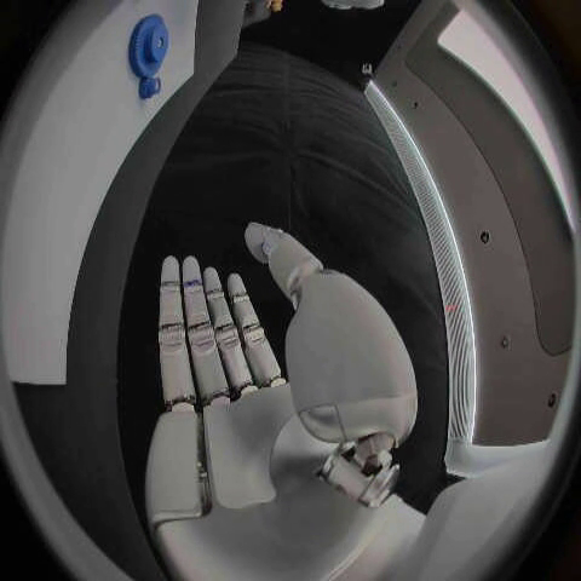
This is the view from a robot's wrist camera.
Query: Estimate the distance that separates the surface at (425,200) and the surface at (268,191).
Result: 1.549 metres
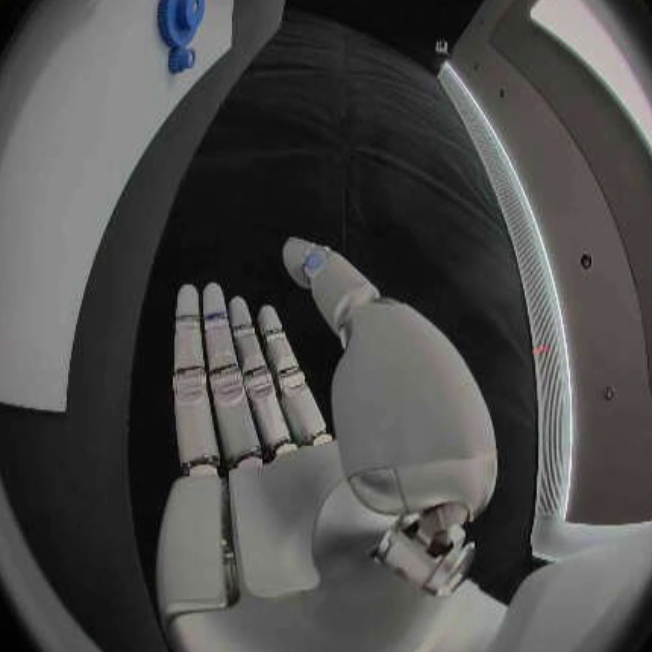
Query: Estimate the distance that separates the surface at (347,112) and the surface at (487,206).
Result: 1.039 metres
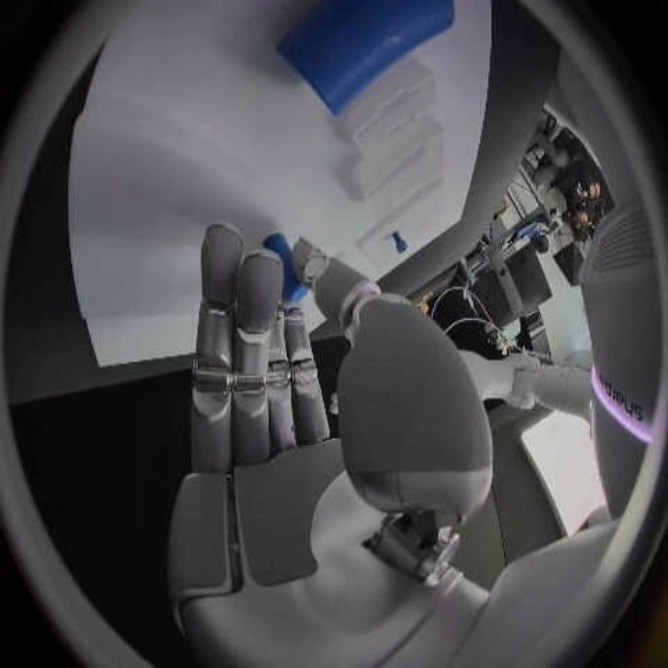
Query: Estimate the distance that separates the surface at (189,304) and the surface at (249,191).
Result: 0.104 metres
